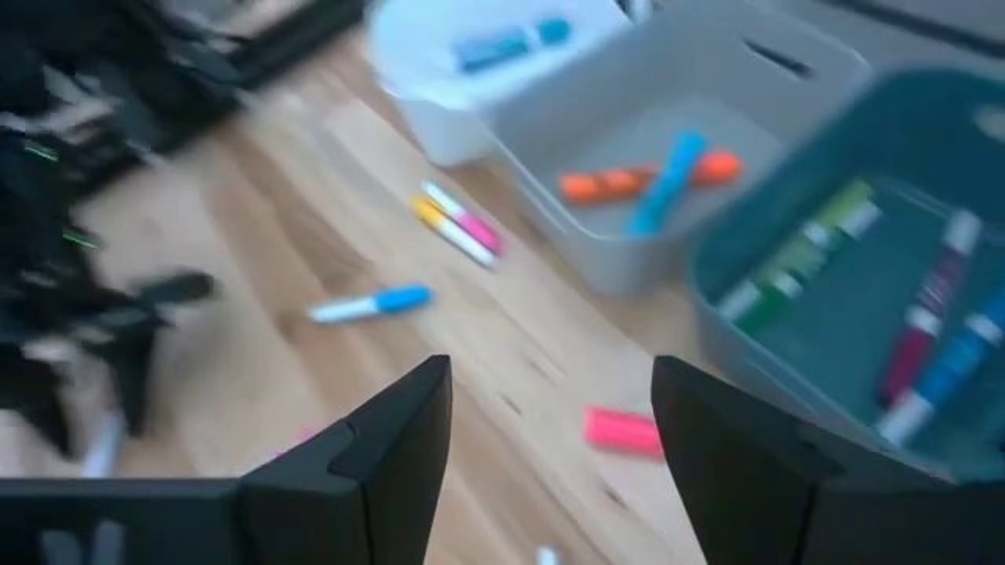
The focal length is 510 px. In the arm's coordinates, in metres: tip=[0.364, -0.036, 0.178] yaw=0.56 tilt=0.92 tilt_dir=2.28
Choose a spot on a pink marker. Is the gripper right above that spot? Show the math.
Pink marker: at (624, 427)
Where the gripper would land: (592, 504)
Gap right in the picture ≈ 0.020 m
Gap up in the picture ≈ 0.035 m
Picture right, in the arm's axes = (cos(yaw), sin(yaw)) = (cos(0.56), sin(0.56)) = (0.847, 0.531)
Picture up, in the arm's axes = (-sin(yaw), cos(yaw)) = (-0.531, 0.847)
Move = gap right · picture right + gap up · picture up = 0.020 · (0.847, 0.531) + 0.035 · (-0.531, 0.847) = (-0.002, 0.040) m
New position = tip + move = (0.364, -0.036) + (-0.002, 0.040) = (0.362, 0.004) m
Length of the move = √((-0.002)² + 0.040²) = 0.040 m
Lined up (within 0.02 m)? 0.040 ≥ 0.02, so no
